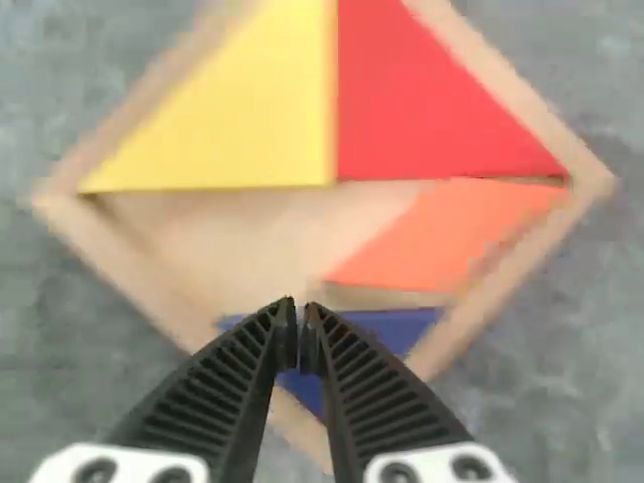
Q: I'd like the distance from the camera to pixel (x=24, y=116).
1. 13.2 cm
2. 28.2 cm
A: 1
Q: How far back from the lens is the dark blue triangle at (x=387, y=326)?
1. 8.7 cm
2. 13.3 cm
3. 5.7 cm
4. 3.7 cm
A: 2
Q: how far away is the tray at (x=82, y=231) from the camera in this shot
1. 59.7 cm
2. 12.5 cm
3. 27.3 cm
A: 2
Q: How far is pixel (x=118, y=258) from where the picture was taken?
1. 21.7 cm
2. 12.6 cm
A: 2
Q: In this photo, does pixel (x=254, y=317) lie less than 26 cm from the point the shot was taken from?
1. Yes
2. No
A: 1
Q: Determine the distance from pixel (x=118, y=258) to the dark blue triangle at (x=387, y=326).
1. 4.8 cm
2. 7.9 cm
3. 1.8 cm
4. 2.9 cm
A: 2
